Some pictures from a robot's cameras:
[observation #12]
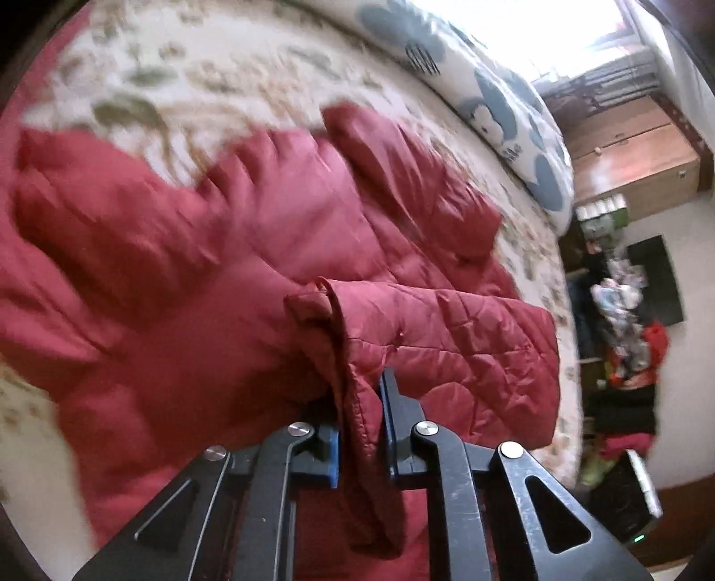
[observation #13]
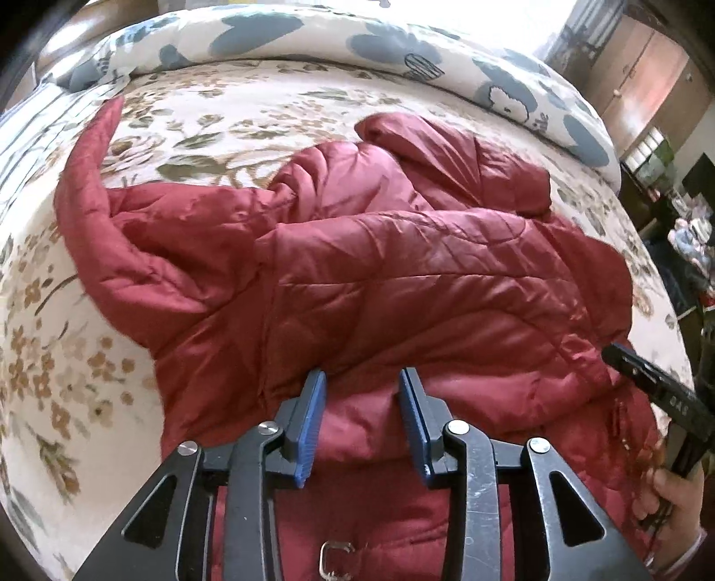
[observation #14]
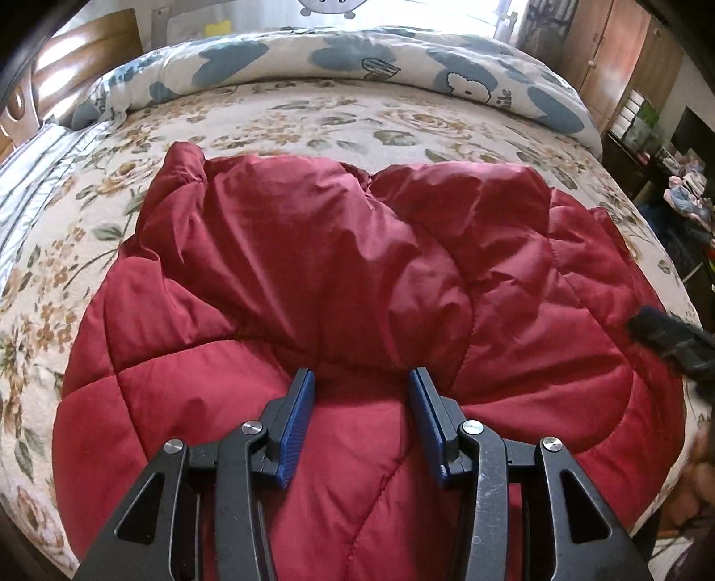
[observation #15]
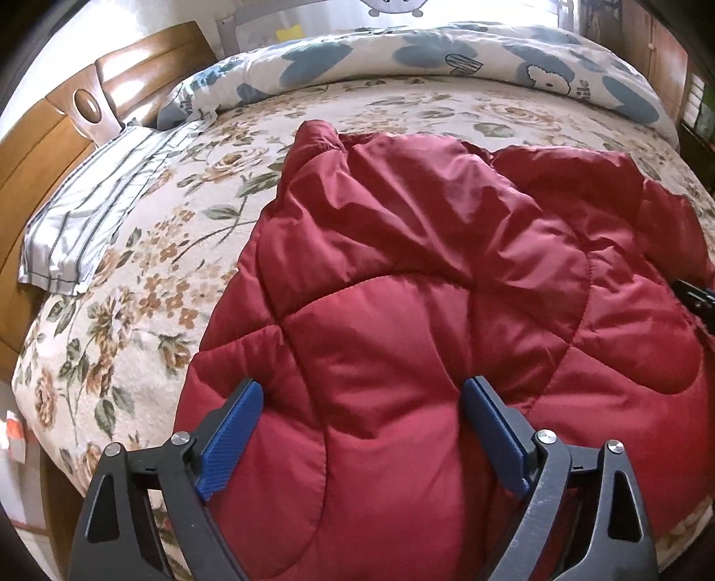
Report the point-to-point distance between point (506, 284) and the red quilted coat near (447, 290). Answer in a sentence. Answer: The distance is about 3.2 centimetres.
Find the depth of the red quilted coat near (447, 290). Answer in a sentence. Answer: It's about 13.3 centimetres away.
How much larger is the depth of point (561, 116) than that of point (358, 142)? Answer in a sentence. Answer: Depth difference is 27.0 centimetres.
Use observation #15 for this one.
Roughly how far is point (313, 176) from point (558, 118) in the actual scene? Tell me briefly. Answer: approx 74.0 centimetres
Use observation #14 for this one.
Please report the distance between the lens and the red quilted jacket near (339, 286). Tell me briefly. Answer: About 13.4 centimetres from the camera.
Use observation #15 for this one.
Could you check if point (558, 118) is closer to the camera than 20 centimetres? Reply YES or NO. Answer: NO
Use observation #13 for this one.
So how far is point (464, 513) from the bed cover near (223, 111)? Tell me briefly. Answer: approx 49.4 centimetres
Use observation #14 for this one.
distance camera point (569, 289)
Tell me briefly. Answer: 14.7 centimetres, roughly.
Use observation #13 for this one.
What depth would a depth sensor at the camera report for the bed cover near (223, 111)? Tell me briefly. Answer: Looks like 31.7 centimetres.
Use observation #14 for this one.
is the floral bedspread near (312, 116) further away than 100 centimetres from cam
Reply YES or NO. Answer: NO
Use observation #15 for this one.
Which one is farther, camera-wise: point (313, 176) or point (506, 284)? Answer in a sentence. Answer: Point (313, 176), it's more distant.
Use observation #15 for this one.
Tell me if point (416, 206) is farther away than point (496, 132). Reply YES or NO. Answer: NO
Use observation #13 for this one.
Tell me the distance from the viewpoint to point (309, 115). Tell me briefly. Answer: Estimated at 34.6 centimetres.
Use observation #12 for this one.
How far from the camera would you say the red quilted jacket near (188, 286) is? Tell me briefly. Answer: About 10.7 centimetres from the camera.
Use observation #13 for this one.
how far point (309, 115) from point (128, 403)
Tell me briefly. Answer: Straight line: 41.9 centimetres.
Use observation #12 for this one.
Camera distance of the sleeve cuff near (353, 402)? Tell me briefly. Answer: 8.9 centimetres.
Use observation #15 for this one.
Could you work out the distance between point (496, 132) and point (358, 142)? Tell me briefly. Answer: Roughly 40.4 centimetres in a straight line.
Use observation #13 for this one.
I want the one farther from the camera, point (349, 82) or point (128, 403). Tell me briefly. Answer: Point (349, 82).
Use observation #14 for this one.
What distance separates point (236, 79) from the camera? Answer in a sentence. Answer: It's about 61.4 centimetres away.
